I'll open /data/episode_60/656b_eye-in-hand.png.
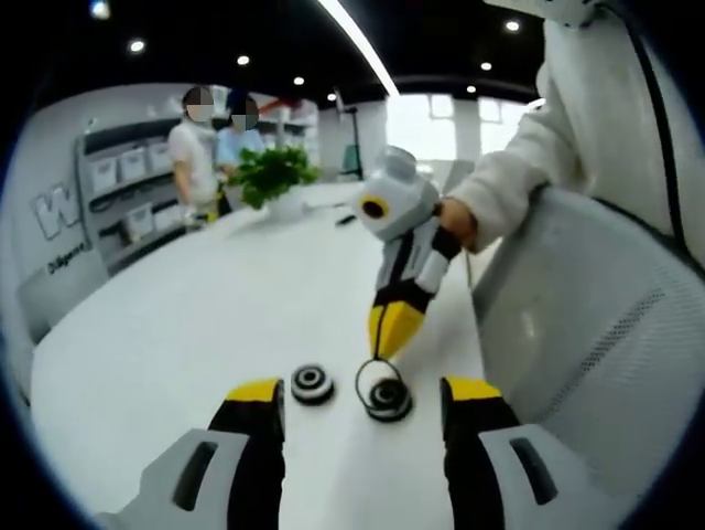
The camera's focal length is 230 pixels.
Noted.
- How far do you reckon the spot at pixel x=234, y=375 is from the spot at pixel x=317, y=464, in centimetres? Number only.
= 14.2
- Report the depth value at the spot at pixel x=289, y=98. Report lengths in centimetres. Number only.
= 339.6
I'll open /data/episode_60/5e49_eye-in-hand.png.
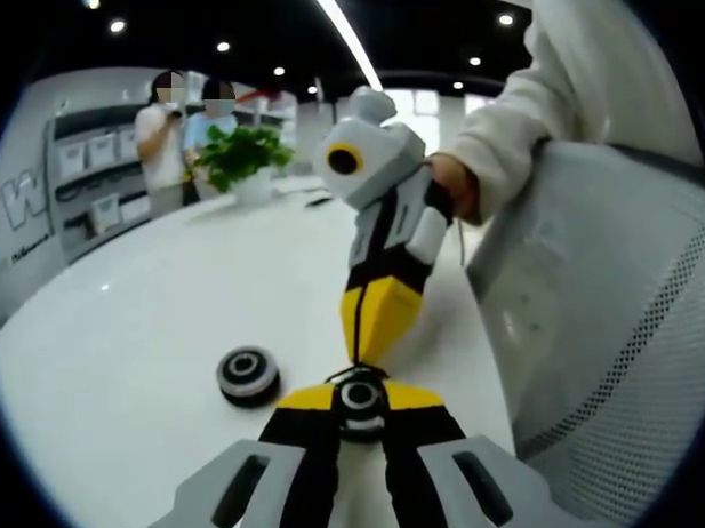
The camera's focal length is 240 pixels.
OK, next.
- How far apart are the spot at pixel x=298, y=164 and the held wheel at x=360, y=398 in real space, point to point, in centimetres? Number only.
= 492.6
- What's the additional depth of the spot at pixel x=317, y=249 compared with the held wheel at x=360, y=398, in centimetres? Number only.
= 24.5
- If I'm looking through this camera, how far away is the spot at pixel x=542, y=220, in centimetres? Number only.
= 19.5
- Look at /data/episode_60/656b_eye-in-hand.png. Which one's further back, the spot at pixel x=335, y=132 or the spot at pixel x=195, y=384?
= spot at pixel x=335, y=132
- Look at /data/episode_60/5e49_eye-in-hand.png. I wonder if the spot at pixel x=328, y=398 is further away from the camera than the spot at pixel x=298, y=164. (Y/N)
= N.
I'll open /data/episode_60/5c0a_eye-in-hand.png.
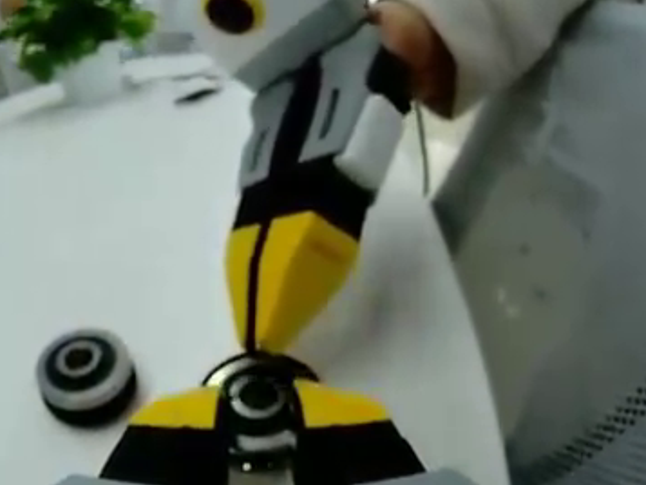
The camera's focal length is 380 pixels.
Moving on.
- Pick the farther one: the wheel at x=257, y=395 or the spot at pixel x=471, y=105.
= spot at pixel x=471, y=105
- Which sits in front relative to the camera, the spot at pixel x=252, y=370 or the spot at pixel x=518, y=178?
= spot at pixel x=252, y=370
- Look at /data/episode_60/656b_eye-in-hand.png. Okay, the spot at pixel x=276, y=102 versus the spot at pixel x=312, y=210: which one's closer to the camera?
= spot at pixel x=312, y=210
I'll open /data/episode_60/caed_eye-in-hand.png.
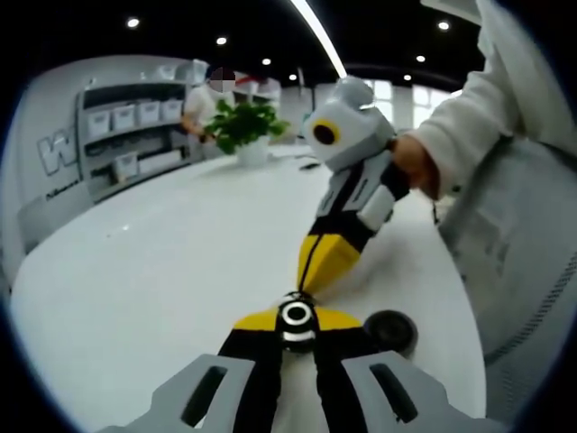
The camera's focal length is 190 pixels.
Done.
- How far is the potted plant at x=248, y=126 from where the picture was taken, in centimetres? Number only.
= 67.8
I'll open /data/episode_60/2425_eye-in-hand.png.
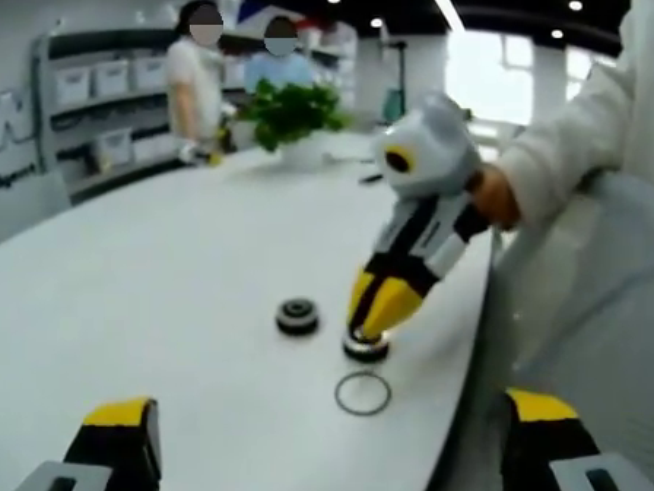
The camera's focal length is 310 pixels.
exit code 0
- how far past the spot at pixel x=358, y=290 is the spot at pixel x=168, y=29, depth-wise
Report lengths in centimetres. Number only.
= 148.3
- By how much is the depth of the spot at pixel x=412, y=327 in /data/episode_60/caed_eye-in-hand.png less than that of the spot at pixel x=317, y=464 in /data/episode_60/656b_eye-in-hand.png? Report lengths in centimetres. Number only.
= 4.3
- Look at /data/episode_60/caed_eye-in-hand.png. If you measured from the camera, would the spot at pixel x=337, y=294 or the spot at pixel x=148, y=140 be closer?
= spot at pixel x=337, y=294
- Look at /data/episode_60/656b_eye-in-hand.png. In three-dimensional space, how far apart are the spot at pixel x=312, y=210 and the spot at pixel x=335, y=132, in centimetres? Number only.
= 433.6
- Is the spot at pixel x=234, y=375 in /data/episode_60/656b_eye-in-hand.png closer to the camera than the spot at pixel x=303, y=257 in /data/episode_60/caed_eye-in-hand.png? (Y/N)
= N.
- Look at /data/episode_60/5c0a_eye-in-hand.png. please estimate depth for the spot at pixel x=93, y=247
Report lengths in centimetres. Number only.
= 22.5
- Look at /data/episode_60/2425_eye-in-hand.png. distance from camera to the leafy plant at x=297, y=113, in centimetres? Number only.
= 86.8
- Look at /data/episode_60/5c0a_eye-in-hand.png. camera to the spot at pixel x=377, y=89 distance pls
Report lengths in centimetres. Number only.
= 13.5
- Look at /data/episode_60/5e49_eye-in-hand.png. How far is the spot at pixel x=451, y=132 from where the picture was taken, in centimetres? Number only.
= 414.5
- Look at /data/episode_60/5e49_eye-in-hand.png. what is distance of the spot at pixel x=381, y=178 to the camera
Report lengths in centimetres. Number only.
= 16.9
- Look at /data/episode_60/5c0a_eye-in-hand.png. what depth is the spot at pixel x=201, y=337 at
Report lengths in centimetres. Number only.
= 17.0
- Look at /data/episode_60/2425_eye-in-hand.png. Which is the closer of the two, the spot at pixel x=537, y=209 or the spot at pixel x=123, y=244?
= spot at pixel x=537, y=209
